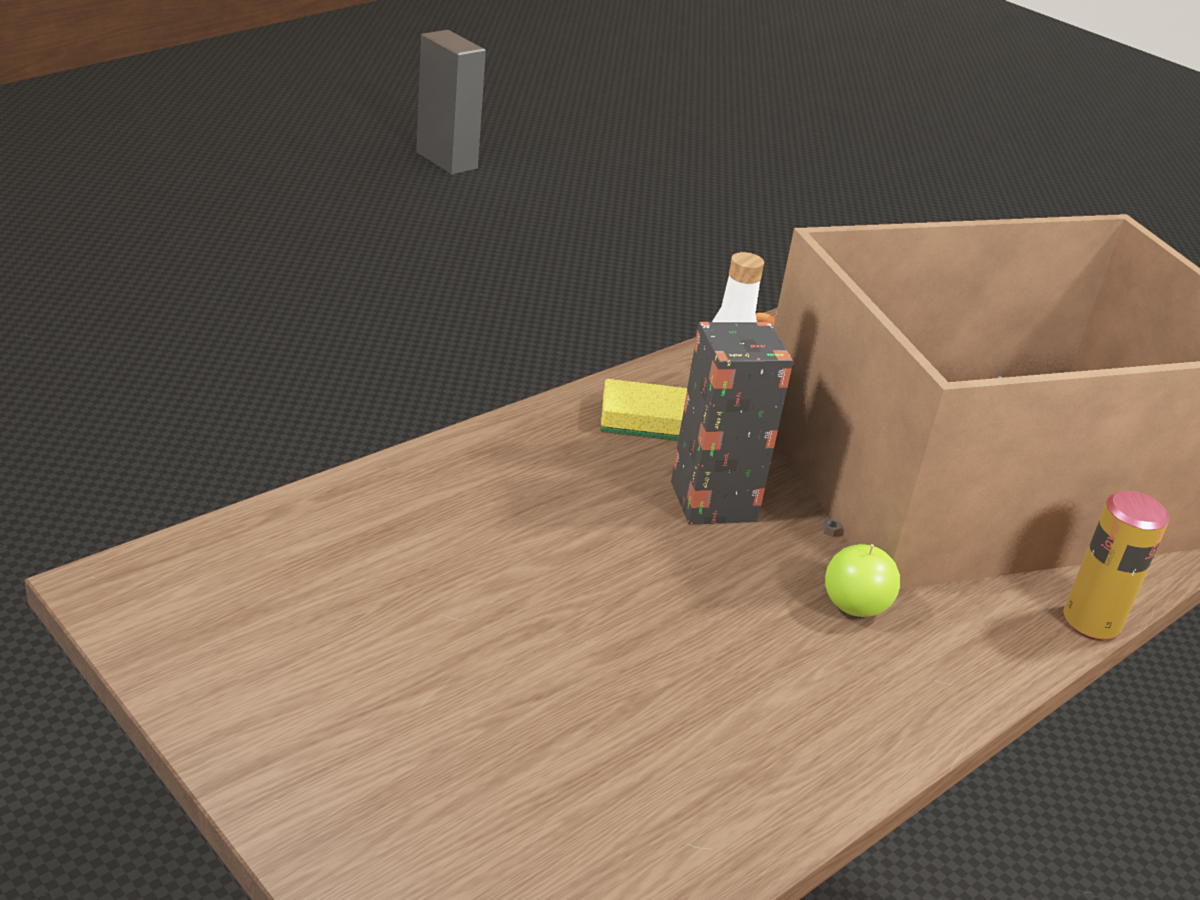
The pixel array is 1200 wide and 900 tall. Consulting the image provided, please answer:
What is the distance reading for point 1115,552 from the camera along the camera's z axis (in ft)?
3.96

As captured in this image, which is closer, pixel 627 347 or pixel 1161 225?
pixel 627 347

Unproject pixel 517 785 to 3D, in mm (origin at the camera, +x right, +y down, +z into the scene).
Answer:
(-62, 251, 1045)

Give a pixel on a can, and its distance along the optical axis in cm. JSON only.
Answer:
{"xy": [1115, 564], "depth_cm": 121.3}

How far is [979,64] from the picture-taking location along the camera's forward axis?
5.47 metres

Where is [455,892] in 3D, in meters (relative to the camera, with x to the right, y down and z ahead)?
(-0.099, 0.304, 0.961)

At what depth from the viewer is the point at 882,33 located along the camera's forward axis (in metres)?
5.66

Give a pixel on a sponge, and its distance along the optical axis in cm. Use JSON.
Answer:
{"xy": [642, 409], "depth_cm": 144.0}

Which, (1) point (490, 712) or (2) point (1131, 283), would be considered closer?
(1) point (490, 712)

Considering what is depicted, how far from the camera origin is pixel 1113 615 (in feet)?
4.07

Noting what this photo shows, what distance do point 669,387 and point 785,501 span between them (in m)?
0.19

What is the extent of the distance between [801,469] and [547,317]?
206.2 cm

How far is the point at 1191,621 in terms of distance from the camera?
2726mm

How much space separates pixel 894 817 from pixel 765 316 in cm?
62.8

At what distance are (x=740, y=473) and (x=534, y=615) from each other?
248 mm

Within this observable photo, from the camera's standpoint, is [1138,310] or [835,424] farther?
[1138,310]

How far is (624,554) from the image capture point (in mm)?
1287

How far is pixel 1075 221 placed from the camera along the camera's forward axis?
4.876 ft

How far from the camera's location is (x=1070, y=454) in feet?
4.12
